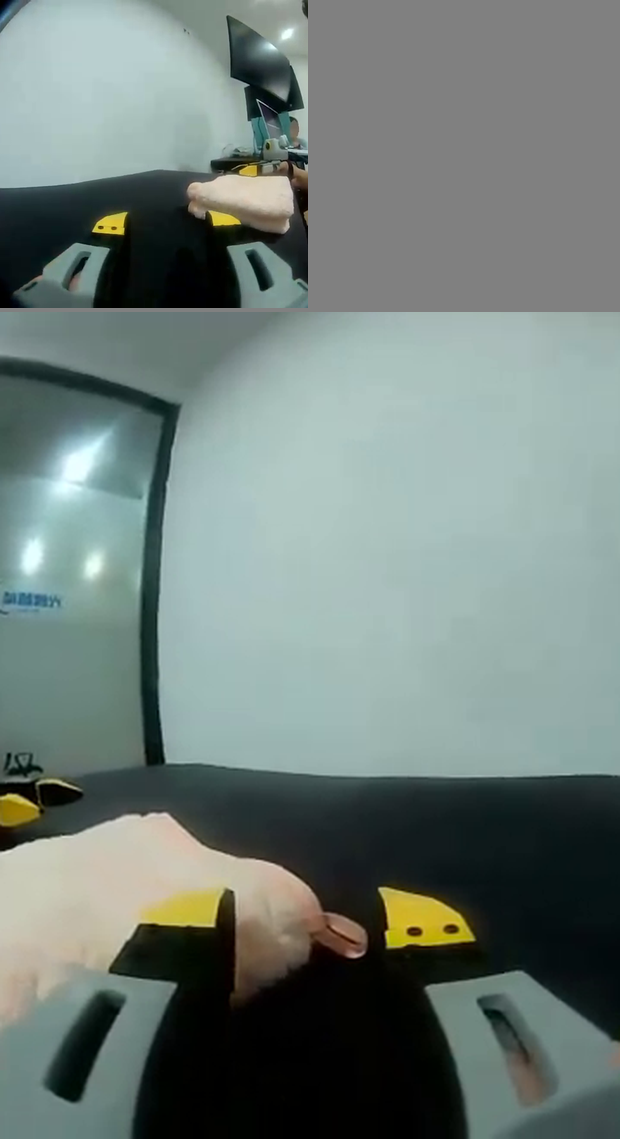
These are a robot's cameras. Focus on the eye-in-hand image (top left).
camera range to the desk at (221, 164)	117.9 centimetres.
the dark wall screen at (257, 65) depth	39.6 centimetres.
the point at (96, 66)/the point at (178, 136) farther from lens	The point at (178, 136).
